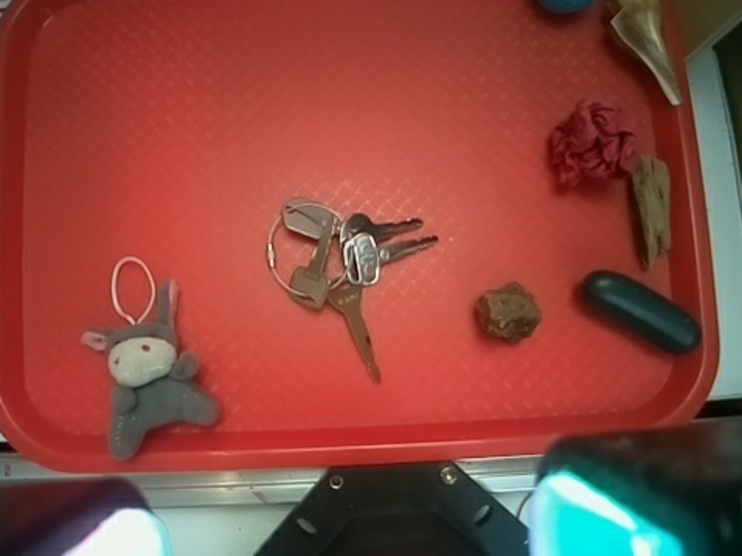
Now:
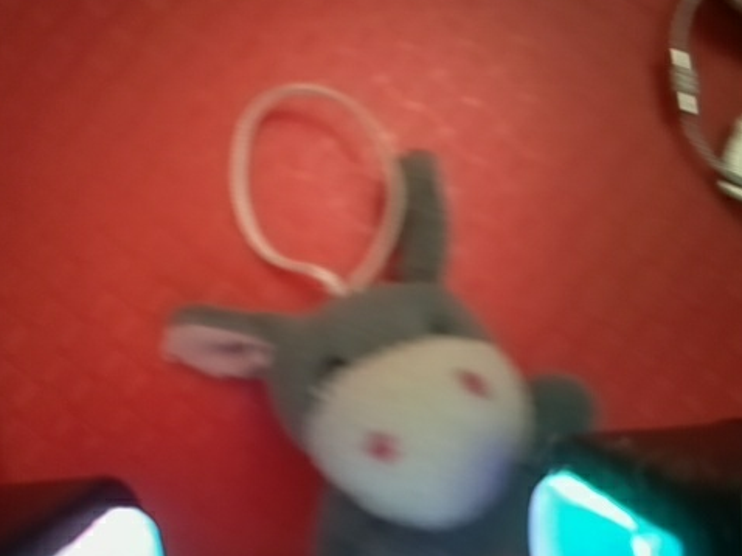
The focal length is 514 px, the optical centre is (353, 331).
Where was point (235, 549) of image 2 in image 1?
[99, 414]
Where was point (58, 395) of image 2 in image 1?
[46, 354]
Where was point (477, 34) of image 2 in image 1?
[196, 238]
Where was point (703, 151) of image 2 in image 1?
[279, 279]
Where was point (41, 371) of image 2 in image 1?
[41, 346]
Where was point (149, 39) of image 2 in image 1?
[88, 237]
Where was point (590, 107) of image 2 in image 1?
[236, 263]
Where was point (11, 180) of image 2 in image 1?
[39, 281]
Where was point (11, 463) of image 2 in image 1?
[27, 377]
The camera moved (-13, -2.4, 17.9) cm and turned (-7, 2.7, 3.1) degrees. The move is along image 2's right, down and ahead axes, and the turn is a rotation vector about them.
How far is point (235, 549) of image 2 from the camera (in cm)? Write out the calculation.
In image 1: (99, 414)
Lens distortion: small
With the camera's turn undone = (99, 414) rotated by (7, -2.7, -3.1) degrees = (75, 366)
Disparity in y = 366 − 549 = -183 px
Pixels from centre = 366 − 331 = 35 px
Depth = (focal length × move down − pixels from centre × move ahead) / disparity = (514 × (-2.4) − 35 × 17.9) / (-183) = (-1233.6 − 626.5) / (-183) = -1860.1 / (-183) = 10.2 cm
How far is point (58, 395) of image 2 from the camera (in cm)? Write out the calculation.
In image 1: (46, 354)
Lens distortion: too large to triangulate
Estimated depth ≈ 9.8 cm
